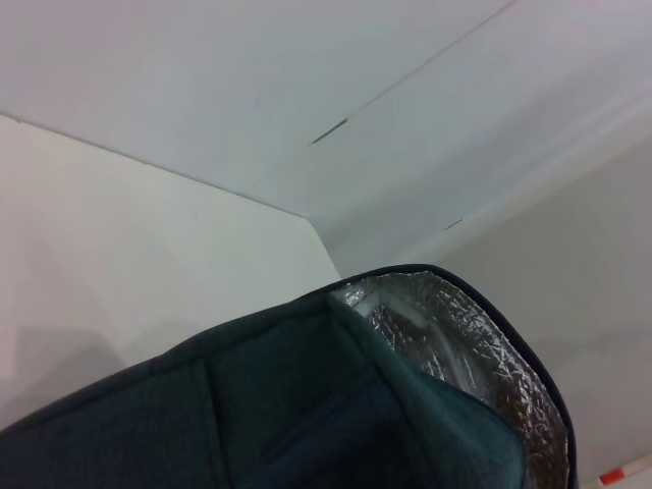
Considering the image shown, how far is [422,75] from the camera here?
0.605 metres

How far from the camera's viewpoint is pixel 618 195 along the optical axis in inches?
54.06

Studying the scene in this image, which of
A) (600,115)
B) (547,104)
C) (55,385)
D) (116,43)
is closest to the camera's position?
(55,385)

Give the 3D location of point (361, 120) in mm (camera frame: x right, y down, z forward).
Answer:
(42, -130, 637)

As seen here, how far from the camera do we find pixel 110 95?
0.429 metres

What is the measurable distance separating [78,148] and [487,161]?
666 millimetres

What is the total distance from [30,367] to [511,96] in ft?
2.081

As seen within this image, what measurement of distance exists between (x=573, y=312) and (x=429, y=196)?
0.612 metres

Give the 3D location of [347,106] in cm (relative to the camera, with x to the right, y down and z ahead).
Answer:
(2.7, -13.5, 59.6)

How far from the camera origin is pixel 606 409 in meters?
1.397

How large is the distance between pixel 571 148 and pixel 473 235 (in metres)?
0.352

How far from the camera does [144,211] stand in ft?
1.592

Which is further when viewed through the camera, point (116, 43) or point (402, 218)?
point (402, 218)

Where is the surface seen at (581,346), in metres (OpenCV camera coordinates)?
(0.584, 0.223, 1.402)

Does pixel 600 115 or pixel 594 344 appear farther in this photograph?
pixel 594 344

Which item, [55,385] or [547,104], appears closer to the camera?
[55,385]

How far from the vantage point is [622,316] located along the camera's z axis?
1.383 meters

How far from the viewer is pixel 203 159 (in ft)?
1.861

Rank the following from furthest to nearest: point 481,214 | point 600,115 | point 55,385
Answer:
point 481,214 > point 600,115 > point 55,385

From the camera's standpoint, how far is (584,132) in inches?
41.66

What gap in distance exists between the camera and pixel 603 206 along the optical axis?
1.379m

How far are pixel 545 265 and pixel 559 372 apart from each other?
244mm

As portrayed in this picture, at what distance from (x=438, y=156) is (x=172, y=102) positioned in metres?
0.459
